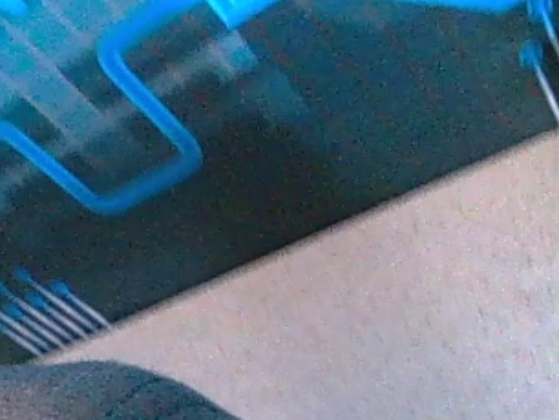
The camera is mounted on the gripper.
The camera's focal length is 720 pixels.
- Compute the depth of the spot at [424, 218] in camera coordinates. I need it in centimeters.
- approximately 65.5 centimeters
- Compute the depth of the spot at [402, 79] in camera coordinates. I need it in centimeters.
- approximately 58.9 centimeters
- Compute the depth of the spot at [390, 262] in camera coordinates. I need it in centimeters.
- approximately 64.9 centimeters
- Compute the depth of the spot at [536, 110] in camera coordinates. I need it in centimeters.
- approximately 62.3 centimeters
- Compute the depth of the spot at [234, 83] in camera coordinates. I need it in centimeters.
- approximately 57.6 centimeters
- Compute the depth of the spot at [452, 223] in camera coordinates. I need it in centimeters.
- approximately 63.8 centimeters
- Estimate the distance that separates the spot at [402, 79] and the spot at [234, 83]. I need it in centimeters.
- approximately 13.2 centimeters
- Could you work out the distance between the spot at [390, 262] and the spot at [528, 178] in centimeters?
- approximately 13.1 centimeters
